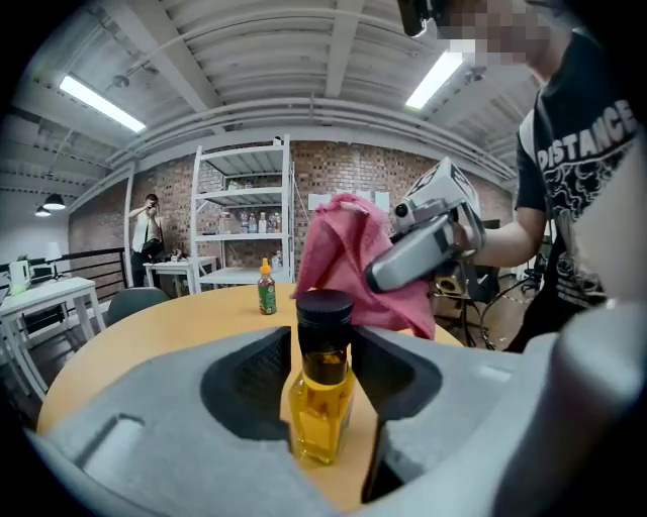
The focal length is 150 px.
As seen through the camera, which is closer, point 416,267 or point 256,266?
point 416,267

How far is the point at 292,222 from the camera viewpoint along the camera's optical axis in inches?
75.47

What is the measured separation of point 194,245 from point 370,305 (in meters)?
1.732

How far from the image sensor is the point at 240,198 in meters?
1.468

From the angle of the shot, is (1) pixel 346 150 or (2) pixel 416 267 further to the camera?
(1) pixel 346 150

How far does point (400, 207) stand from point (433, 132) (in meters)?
3.044

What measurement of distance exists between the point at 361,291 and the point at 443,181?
0.144 meters

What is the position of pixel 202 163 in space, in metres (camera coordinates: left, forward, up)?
(1.777, 1.703, 1.362)

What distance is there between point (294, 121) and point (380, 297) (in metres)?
2.620

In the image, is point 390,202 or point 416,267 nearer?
point 416,267

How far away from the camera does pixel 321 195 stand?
194.6cm

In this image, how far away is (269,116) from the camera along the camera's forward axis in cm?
150.0

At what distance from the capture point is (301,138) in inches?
71.94

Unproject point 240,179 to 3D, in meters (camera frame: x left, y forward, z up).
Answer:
(1.132, 1.810, 1.037)

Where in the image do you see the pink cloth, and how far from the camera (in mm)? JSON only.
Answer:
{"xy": [344, 253], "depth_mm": 122}

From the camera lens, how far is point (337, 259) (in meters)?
0.124

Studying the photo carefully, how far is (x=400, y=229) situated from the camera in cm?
18.4

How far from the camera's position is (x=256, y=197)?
4.906 ft
